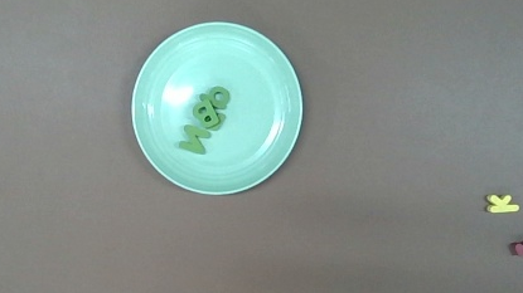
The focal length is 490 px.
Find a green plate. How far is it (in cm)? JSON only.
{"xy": [211, 55], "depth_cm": 58.2}
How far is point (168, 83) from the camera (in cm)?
59.0
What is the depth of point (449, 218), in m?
0.602
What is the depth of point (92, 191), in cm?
61.9
